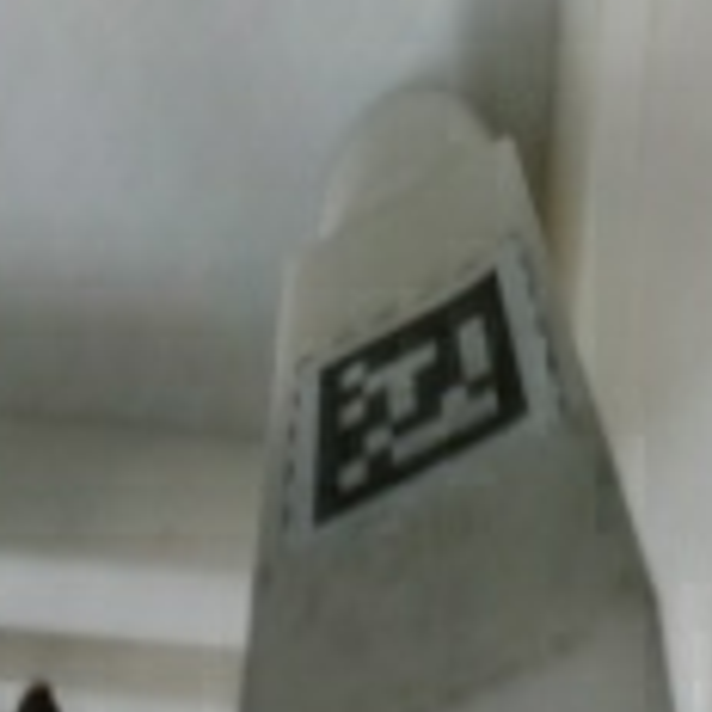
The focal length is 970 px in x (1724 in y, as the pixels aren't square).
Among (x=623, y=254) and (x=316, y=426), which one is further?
(x=623, y=254)

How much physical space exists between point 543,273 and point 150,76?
0.237ft

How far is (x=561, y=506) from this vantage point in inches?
2.99

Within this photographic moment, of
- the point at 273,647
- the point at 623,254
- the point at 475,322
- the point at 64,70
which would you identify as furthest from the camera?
the point at 64,70

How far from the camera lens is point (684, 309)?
0.431ft

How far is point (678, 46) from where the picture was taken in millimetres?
124

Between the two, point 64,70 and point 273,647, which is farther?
point 64,70

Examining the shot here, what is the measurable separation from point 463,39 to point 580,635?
0.091 meters

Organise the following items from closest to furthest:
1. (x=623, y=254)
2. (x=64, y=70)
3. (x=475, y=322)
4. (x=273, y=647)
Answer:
1. (x=273, y=647)
2. (x=475, y=322)
3. (x=623, y=254)
4. (x=64, y=70)

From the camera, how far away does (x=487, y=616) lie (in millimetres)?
71

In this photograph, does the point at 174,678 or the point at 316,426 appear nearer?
the point at 316,426

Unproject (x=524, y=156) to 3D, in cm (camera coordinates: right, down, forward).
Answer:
(2.7, -1.8, 15.2)

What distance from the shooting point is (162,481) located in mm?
153

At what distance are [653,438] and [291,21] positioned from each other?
0.064 metres

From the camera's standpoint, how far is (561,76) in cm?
14.6

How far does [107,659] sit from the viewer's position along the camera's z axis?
0.465ft

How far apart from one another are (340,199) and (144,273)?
3.3 centimetres

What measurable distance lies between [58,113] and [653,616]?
4.40 inches

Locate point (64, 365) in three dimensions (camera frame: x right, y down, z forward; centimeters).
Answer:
(-4.7, 0.1, 16.0)

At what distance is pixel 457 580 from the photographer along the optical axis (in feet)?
0.248

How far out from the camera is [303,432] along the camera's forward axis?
0.101 meters

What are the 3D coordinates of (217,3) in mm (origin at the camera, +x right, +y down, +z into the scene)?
(-21, -30, 148)

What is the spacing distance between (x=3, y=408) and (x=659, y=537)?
0.341ft
